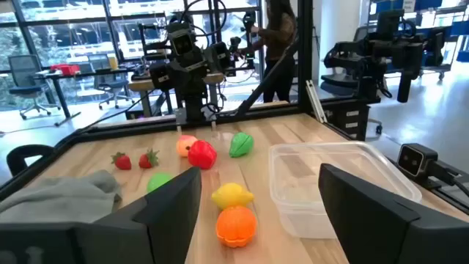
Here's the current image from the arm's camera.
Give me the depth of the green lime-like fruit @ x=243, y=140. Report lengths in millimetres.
about 528 millimetres

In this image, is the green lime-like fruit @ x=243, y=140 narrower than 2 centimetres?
no

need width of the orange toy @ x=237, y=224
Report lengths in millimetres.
about 50 millimetres

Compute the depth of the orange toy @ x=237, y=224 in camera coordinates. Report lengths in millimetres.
about 293 millimetres

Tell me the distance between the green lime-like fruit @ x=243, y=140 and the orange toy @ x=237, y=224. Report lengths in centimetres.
about 25.5 centimetres

